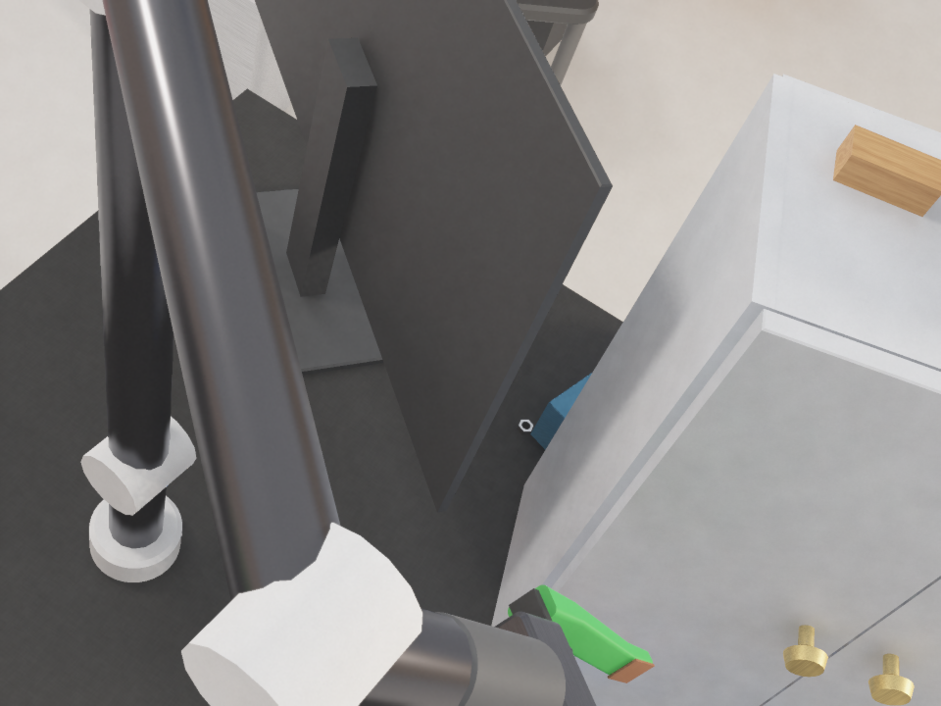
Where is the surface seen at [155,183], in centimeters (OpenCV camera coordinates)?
(-11.6, -6.2, 42.0)

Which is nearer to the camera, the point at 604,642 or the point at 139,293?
the point at 604,642

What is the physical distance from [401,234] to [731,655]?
0.398 meters

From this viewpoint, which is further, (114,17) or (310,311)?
(310,311)

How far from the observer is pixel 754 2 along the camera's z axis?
2.757 meters

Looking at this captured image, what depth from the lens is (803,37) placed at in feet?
8.936

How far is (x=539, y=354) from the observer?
1.147 metres

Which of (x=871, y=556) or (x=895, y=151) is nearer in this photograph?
(x=895, y=151)

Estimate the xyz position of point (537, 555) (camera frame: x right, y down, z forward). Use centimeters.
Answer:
(5.1, 15.4, 86.8)

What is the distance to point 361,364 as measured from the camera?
107.9 cm

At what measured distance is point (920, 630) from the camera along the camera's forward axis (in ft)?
2.356

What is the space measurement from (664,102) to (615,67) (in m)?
0.133

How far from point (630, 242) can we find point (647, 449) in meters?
1.557

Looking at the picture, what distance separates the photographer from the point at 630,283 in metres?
2.120

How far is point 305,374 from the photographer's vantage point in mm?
1060

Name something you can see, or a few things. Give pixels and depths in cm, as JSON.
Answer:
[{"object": "block", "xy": [888, 171], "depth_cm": 60.4}]

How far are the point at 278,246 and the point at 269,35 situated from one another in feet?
0.739

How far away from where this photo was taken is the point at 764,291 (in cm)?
55.5
